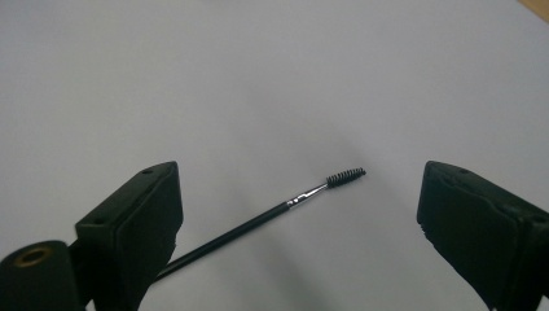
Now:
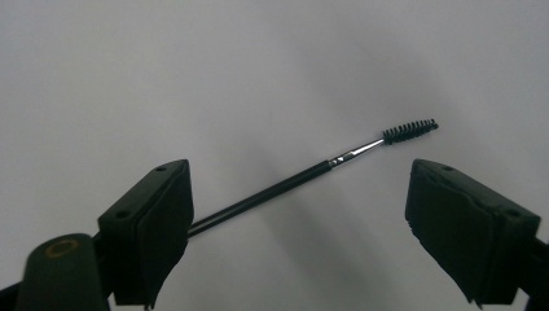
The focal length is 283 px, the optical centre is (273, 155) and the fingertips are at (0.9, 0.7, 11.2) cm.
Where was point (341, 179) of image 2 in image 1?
[295, 218]
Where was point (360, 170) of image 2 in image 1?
[310, 210]
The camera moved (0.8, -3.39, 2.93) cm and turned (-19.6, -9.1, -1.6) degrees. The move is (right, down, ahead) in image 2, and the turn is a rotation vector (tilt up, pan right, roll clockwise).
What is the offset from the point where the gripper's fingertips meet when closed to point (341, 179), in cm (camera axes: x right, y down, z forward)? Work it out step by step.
Match in image 1: (295, 218)
Lens distortion: small
With the camera's turn undone = (295, 218) rotated by (19.6, 9.1, 1.6) degrees = (340, 121)
Parallax in y = 121 - 179 = -58 px
Pixels from centre = 121 - 155 = -34 px
Depth = (focal length * move down - pixels from centre * move ahead) / parallax = (283 * (-3.39) - (-34) * 2.93) / (-58) = (-959.37 - (-99.62)) / (-58) = -859.75 / (-58) = 14.8 cm
Right of the camera = (x - centre x) * depth / focal length = (341 - 273) * 14.8 / 283 = 3.6 cm
Down from the camera = (y - centre y) * depth / focal length = (179 - 155) * 14.8 / 283 = 1.3 cm
From the fingertips = (right, down, depth) - fingertips = (3.6, 1.3, 14.8) - (0.9, 0.7, 11.2) = (2.7, 0.6, 3.6) cm
Between the fingers? no
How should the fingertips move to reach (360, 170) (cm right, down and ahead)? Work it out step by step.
Match in image 1: (310, 210)
Lens distortion: small
With the camera's turn undone = (310, 210) rotated by (19.6, 9.1, 1.6) degrees = (357, 114)
Parallax in y = 114 - 170 = -56 px
Pixels from centre = 114 - 155 = -41 px
Depth = (focal length * move down - pixels from centre * move ahead) / parallax = (283 * (-3.39) - (-41) * 2.93) / (-56) = (-959.37 - (-120.13)) / (-56) = -839.24 / (-56) = 15.0 cm
Right of the camera = (x - centre x) * depth / focal length = (360 - 273) * 15.0 / 283 = 4.6 cm
Down from the camera = (y - centre y) * depth / focal length = (170 - 155) * 15.0 / 283 = 0.8 cm
From the fingertips = (right, down, depth) - fingertips = (4.6, 0.8, 15.0) - (0.9, 0.7, 11.2) = (3.7, 0.1, 3.8) cm
Between the fingers? no
